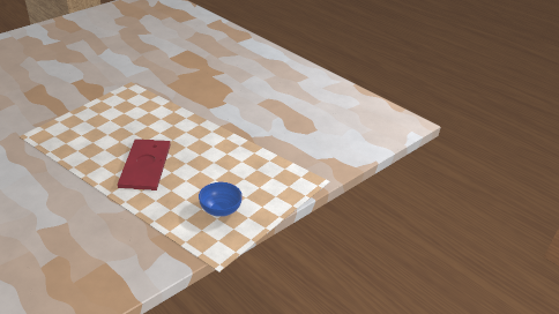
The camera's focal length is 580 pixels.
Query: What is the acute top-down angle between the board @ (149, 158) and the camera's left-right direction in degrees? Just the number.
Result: 88
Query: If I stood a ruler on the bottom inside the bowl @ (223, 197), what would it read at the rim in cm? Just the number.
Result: 3.2
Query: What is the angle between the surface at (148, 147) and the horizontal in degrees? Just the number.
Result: 1
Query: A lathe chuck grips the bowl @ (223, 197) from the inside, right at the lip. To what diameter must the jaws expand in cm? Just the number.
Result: 7.8
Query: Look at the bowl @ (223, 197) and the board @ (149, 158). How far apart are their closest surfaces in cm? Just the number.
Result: 10.1
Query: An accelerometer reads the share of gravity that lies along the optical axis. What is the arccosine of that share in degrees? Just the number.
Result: 54
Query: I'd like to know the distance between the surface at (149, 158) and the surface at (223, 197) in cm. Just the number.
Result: 20.5
